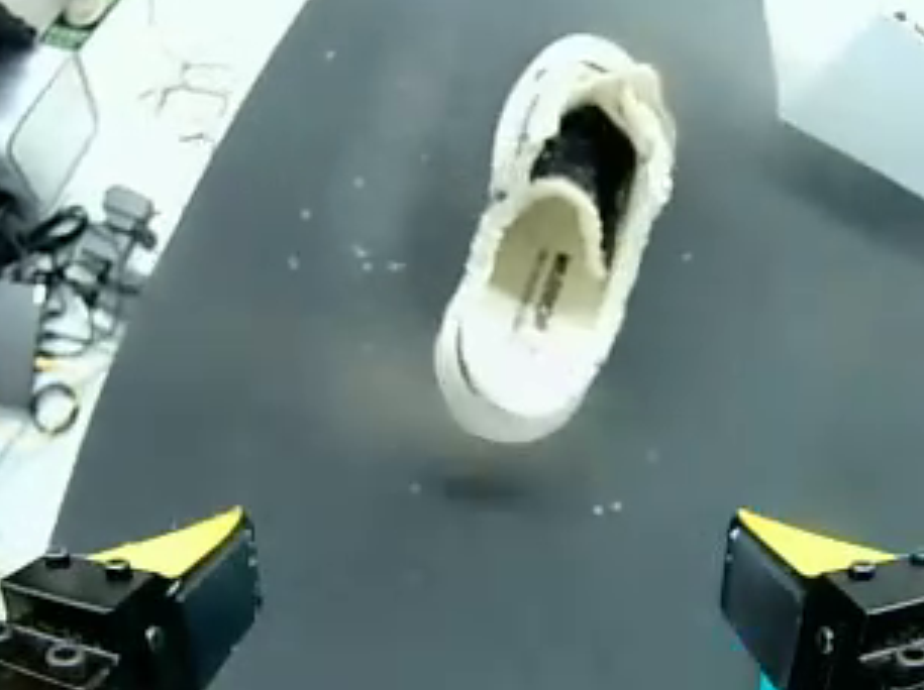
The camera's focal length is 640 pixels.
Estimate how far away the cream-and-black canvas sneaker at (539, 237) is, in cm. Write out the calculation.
Actual span ≈ 7.9 cm
Opposite edges: (481, 221), (641, 266)
Apparent span = √((641 − 481)² + (266 − 221)²) = 166 px
Depth = focal length × actual span ÷ apparent span = 640 × 7.9 ÷ 166 = 30.5 cm
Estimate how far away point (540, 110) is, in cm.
30.9
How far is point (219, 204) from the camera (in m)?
0.33
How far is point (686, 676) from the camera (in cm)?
29.1
